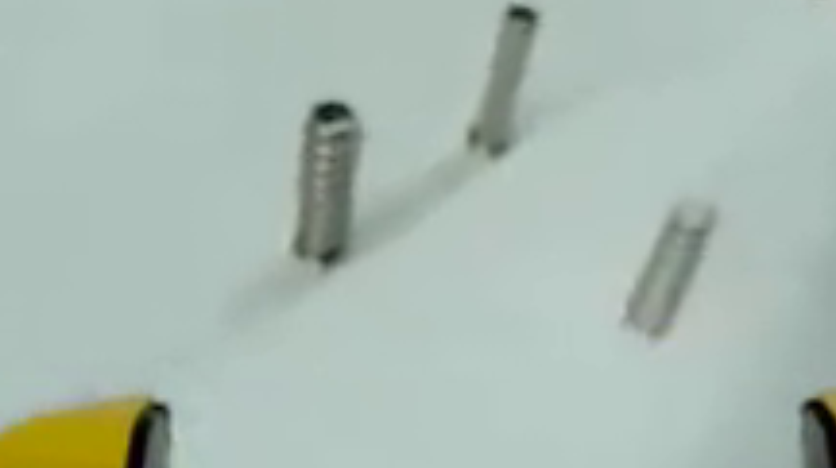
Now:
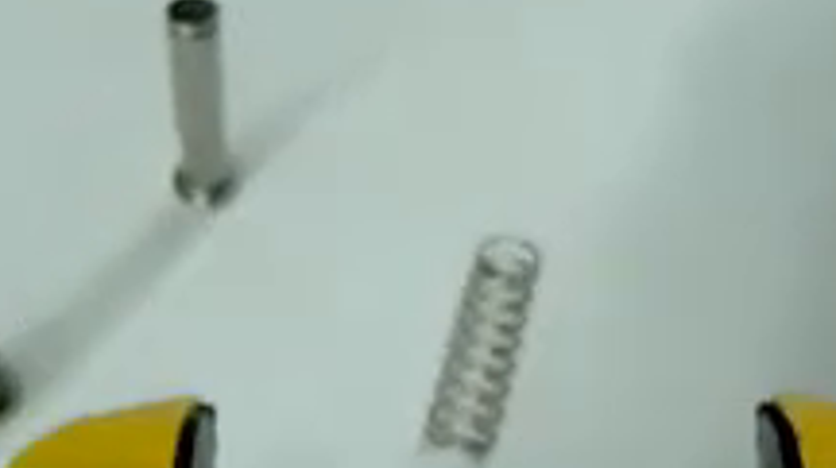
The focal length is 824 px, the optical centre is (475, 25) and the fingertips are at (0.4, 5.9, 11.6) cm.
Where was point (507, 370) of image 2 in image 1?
[682, 290]
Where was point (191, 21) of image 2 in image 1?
[521, 24]
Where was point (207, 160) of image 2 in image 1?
[495, 124]
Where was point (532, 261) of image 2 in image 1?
[708, 221]
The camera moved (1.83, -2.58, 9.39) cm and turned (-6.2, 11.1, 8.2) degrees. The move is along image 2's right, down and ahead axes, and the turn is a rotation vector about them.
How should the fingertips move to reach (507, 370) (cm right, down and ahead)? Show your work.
In image 1: (682, 290)
Lens distortion: significant, but it mostly cancels in the depth
With the camera's turn undone = (682, 290) rotated by (6.2, -11.1, -8.2) degrees = (543, 169)
Shift in y = 169 - 370 = -201 px
Pixels from centre = 169 - 25 = 144 px
Depth = (focal length * move down - pixels from centre * move ahead) / shift = (824 * (-2.58) - 144 * 9.39) / (-201) = (-2125.92 - 1352.16) / (-201) = -3478.08 / (-201) = 17.3 cm
Right of the camera ≈ 0.7 cm
Down from the camera ≈ 7.7 cm
From the fingertips = (right, down, depth) - fingertips = (0.7, 7.7, 17.3) - (0.4, 5.9, 11.6) = (0.3, 1.8, 5.7) cm
Between the fingers? no
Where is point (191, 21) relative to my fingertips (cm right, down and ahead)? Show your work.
In image 1: (521, 24)
Lens distortion: too large to triangulate
Estimated depth ≈ 15.6 cm
Right of the camera ≈ -5.6 cm
Down from the camera ≈ -0.1 cm
From the fingertips = (right, down, depth) - fingertips = (-5.6, -0.1, 15.6) - (0.4, 5.9, 11.6) = (-6.0, -6.0, 4.0) cm
Between the fingers? no
